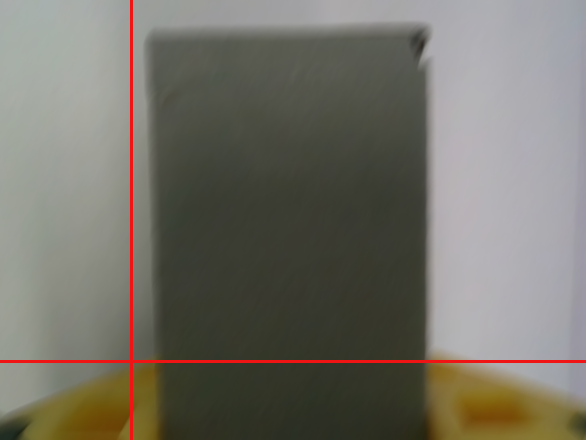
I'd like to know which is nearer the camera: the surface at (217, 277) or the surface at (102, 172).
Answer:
The surface at (217, 277), I think.
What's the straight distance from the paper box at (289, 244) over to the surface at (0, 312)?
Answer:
Somewhere around 96 mm.
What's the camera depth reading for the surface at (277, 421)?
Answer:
It's roughly 66 mm from the lens.
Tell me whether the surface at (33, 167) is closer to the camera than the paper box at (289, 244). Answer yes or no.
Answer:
no
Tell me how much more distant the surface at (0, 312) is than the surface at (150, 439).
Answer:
Something like 52 mm.
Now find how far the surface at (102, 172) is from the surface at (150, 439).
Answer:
Around 89 mm.
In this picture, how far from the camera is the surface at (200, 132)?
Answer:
I'd estimate 61 mm.
